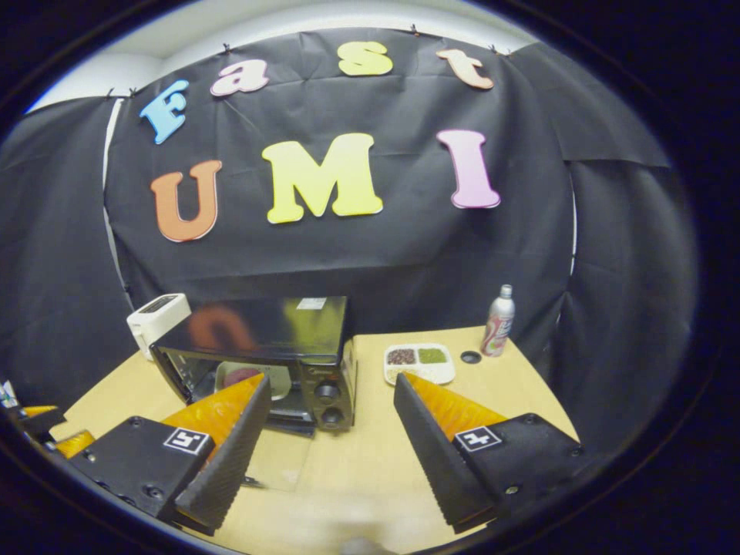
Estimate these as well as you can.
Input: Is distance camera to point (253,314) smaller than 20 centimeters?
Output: no
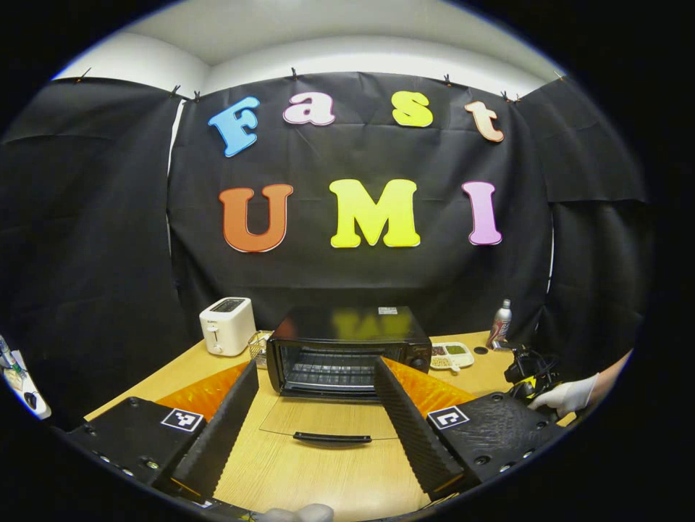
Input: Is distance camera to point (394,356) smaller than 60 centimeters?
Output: yes
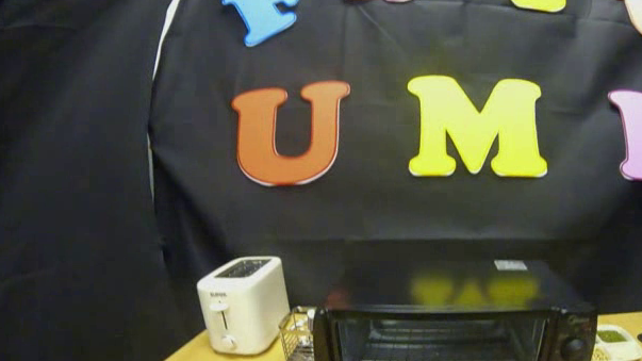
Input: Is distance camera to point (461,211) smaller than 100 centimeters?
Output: yes
